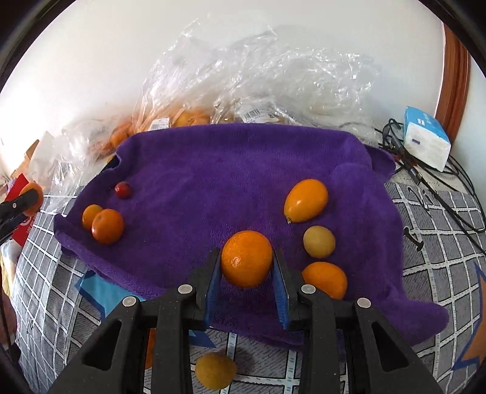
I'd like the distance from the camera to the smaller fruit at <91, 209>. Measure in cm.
~16.4 cm.

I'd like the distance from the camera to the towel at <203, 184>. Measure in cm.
~20.2 cm.

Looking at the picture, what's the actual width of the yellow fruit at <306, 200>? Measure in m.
~0.040 m.

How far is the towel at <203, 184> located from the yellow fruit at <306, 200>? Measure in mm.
~113 mm.

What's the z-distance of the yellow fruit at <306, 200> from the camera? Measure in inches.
~5.6 in.

